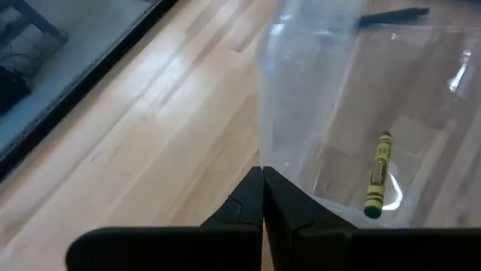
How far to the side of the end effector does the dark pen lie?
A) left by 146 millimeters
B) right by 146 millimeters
B) right by 146 millimeters
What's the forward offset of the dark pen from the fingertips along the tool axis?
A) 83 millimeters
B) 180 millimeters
B) 180 millimeters
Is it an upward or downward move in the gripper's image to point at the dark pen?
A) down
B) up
B) up
